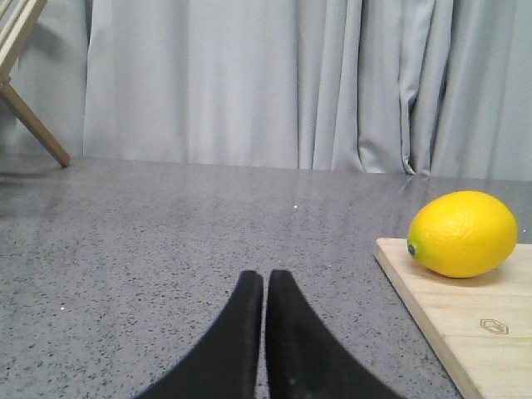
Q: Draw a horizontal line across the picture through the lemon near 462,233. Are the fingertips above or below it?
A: Below.
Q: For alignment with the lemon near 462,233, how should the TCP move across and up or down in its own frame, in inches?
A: Right: 5.8 inches; down: 2.8 inches.
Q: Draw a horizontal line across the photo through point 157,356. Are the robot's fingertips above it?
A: Yes.
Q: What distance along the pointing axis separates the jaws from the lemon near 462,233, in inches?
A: Approximately 6.8 inches.
